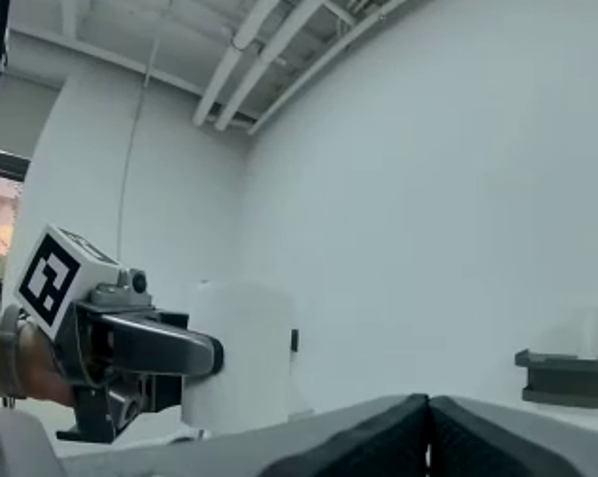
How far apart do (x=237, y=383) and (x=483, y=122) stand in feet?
2.663

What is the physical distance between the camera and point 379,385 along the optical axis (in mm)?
769

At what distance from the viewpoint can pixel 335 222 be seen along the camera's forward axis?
1.144 meters

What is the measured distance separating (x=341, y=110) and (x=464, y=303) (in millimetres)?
1105

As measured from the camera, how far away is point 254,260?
182.7cm

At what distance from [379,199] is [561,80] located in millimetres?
658

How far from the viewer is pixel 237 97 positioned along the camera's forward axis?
2043mm

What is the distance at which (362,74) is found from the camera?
127.6cm

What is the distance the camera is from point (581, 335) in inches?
12.89

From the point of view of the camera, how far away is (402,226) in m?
0.823

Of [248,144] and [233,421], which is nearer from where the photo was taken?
[233,421]

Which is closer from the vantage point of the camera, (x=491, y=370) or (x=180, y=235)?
(x=491, y=370)

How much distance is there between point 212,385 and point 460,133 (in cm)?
82.4

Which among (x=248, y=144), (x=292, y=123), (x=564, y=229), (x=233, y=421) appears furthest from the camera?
(x=248, y=144)

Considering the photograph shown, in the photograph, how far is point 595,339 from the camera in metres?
0.301

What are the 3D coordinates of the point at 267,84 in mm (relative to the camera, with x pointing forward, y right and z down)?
(2364, -322, -1263)

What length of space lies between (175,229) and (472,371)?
2101 millimetres

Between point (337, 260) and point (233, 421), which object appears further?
point (337, 260)

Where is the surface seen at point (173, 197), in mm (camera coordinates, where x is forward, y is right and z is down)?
(2216, -932, -294)

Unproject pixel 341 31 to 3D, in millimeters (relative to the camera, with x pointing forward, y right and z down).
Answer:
(1451, 150, -1164)

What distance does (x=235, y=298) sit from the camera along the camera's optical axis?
0.664ft

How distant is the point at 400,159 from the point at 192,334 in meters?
0.878

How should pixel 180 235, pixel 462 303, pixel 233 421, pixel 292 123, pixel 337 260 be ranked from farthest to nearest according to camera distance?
pixel 180 235 → pixel 292 123 → pixel 337 260 → pixel 462 303 → pixel 233 421
